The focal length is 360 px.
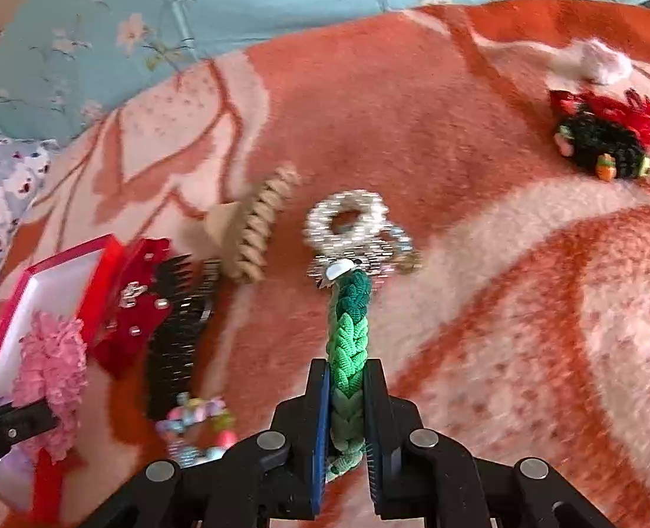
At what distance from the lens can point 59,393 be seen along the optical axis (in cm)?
16.0

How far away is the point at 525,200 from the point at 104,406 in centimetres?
34.4

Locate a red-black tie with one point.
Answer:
(606, 136)

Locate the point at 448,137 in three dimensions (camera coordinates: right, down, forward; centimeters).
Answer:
(9.5, -9.9, 26.0)

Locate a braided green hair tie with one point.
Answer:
[347,331]

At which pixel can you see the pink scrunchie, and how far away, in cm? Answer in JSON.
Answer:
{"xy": [50, 373], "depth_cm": 15.9}

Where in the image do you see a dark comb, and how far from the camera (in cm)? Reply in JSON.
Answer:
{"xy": [175, 343], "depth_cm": 25.4}

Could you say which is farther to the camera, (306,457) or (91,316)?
(91,316)

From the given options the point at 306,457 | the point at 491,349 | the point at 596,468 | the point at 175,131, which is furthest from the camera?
the point at 175,131

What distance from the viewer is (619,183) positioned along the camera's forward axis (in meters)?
0.177

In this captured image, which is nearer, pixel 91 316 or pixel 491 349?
pixel 491 349

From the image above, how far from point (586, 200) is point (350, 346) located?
6.95 inches

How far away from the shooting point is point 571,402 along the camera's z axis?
4.82 inches

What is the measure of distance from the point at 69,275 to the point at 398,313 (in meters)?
0.389

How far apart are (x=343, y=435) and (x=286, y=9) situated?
503 mm

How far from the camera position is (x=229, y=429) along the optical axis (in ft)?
0.588

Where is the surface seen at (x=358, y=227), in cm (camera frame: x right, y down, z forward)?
(2.1, -2.3, 22.6)

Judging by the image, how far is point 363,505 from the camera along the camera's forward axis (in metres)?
0.126

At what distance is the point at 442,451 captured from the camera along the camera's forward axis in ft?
0.220

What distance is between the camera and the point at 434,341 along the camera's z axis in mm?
173
